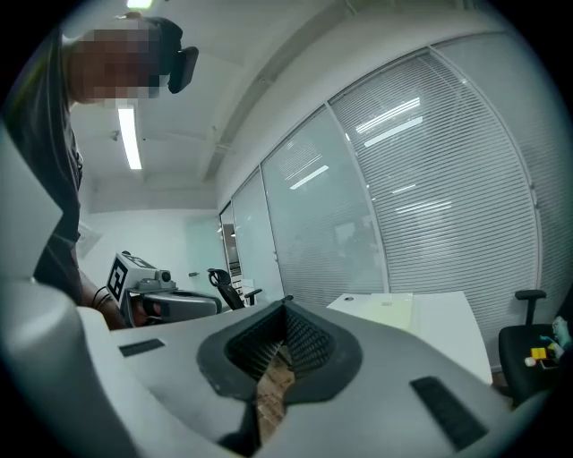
Q: From where the camera stands, is the point at column 402, row 253 or the point at column 175, row 183 closer?
A: point at column 402, row 253
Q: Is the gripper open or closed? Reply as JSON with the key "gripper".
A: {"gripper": "closed"}
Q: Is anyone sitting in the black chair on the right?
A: No, it's unoccupied.
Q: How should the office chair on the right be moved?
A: Push it gently, keeping the items on its seat steady.
Q: For this image, determine the depth of the spot near column 390, row 311. I need it in mm.
A: 495
